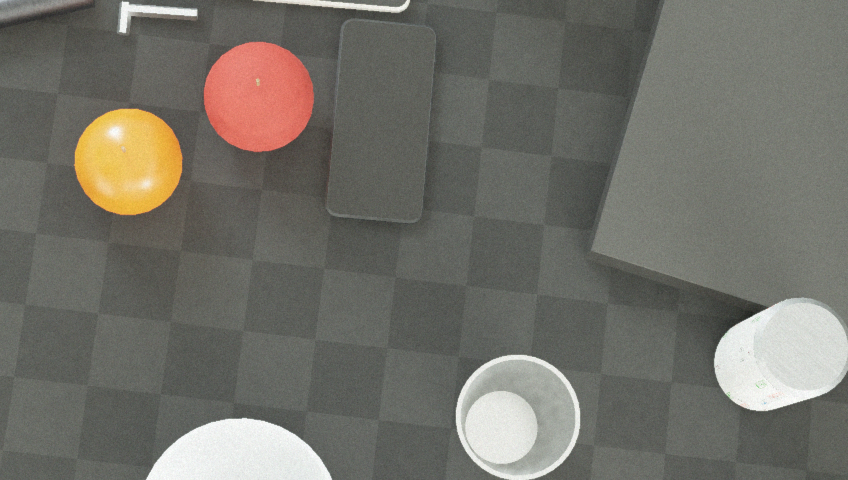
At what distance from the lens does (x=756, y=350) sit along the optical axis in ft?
3.892

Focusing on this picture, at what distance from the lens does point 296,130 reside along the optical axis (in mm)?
1266

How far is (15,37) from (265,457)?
1.164 feet

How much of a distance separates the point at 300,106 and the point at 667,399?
33.6 centimetres

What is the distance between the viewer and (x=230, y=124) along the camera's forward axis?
1.250m

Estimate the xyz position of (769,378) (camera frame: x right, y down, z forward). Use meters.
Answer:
(0.226, 0.091, 1.184)

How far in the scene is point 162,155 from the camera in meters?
1.240

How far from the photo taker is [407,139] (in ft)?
4.291

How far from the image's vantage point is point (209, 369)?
1.278m

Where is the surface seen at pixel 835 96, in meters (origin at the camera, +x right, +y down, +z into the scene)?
(0.298, -0.104, 1.308)

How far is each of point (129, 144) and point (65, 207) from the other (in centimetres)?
9.1

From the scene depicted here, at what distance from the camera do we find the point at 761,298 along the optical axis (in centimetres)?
127.9

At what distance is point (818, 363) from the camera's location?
1185 millimetres

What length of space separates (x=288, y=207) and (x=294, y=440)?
17.7 cm
